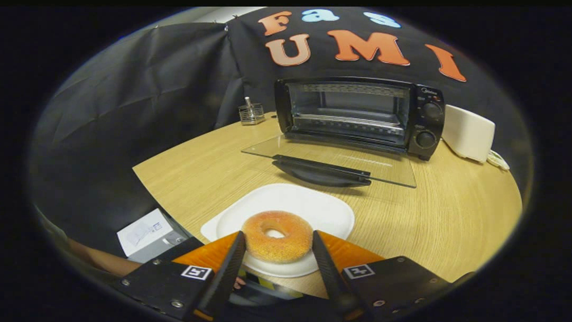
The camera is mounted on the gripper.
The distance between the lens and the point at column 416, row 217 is 17.7cm.
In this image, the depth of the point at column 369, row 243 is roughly 16.1cm.
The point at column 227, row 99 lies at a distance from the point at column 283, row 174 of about 122.3cm.
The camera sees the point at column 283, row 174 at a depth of 31.8cm.
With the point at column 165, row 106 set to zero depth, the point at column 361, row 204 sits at -62.8cm.
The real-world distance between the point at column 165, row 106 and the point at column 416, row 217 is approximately 125.5cm.
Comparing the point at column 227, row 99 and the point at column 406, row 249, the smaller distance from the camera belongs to the point at column 406, row 249.
